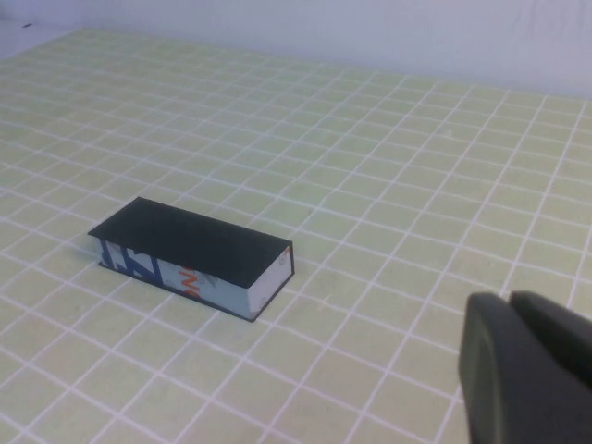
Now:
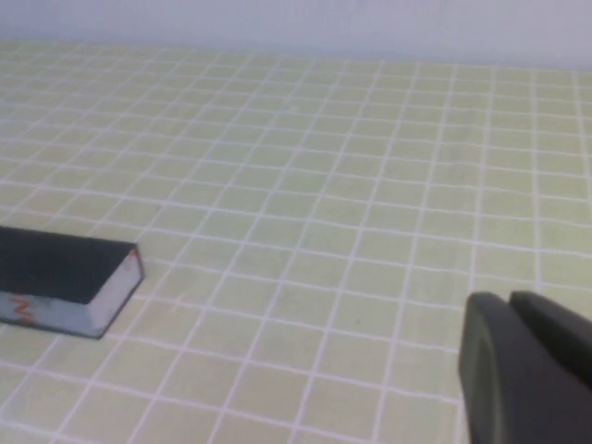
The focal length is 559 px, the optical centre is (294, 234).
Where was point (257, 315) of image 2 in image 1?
[400, 329]
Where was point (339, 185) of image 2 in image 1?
[492, 214]
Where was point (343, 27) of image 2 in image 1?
[510, 58]
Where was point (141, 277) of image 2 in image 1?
[292, 273]
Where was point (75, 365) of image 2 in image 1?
[229, 343]
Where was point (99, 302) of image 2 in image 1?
[256, 289]
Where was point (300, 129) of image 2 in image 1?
[453, 154]
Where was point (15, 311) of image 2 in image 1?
[183, 283]
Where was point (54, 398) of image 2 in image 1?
[209, 369]
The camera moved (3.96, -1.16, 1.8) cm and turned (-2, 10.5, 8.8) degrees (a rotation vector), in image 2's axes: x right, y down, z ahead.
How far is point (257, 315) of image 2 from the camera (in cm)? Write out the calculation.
Match in image 1: (400, 329)
Lens distortion: small
Corrected for the turn = (400, 329) rotated by (2, -10.5, -8.8) degrees = (308, 298)
Shift in x = 308 - 257 = 51 px
Pixels from centre = 308 - 294 = 14 px
Depth = (focal length × move right - pixels from centre × move ahead) / shift = (559 × 3.96 - 14 × 1.8) / 51 = (2213.64 - 25.2) / 51 = 2188.44 / 51 = 42.9 cm
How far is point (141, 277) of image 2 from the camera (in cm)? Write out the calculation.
Match in image 1: (292, 273)
Lens distortion: small
Corrected for the turn = (292, 273) rotated by (2, -10.5, -8.8) degrees = (193, 262)
Shift in x = 193 - 141 = 52 px
Pixels from centre = 193 - 294 = -101 px
Depth = (focal length × move right - pixels from centre × move ahead) / shift = (559 × 3.96 - (-101) × 1.8) / 52 = (2213.64 - (-181.8)) / 52 = 2395.44 / 52 = 46.1 cm
